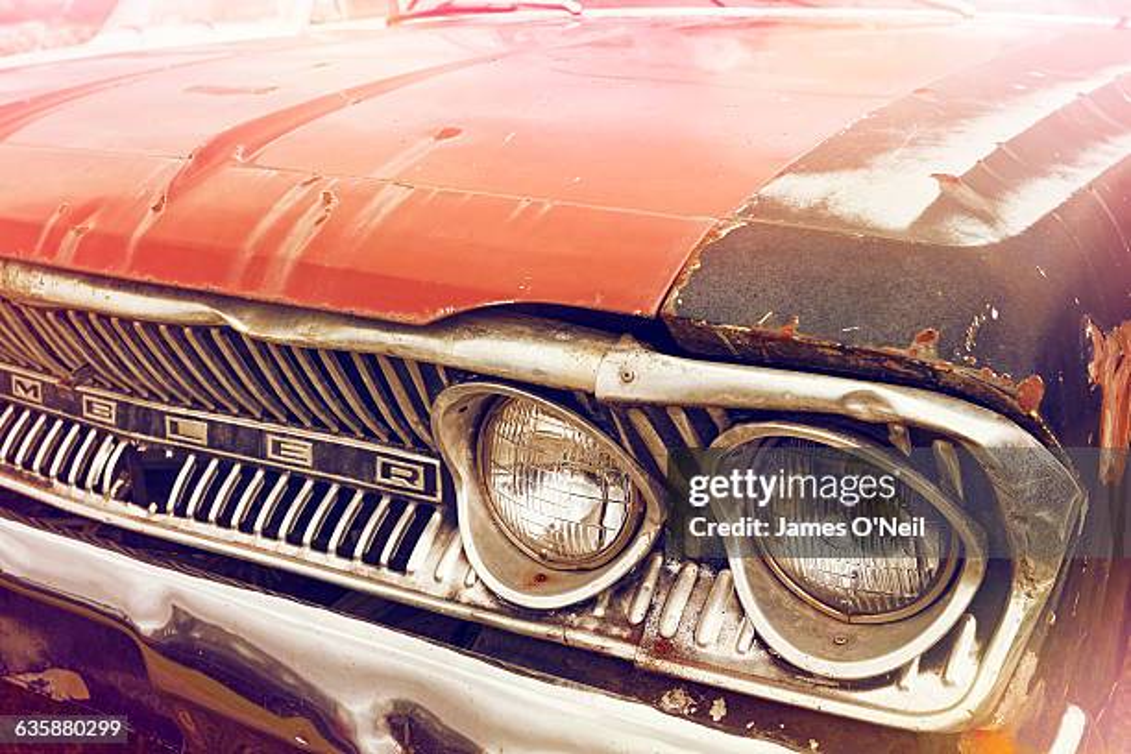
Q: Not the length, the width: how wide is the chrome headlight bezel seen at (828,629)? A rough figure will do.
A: 0.2 meters.
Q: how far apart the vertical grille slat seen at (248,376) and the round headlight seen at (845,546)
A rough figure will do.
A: 0.5 meters.
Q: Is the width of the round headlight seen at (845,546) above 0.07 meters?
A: Yes.
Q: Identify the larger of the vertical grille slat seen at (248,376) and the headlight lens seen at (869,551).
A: The headlight lens.
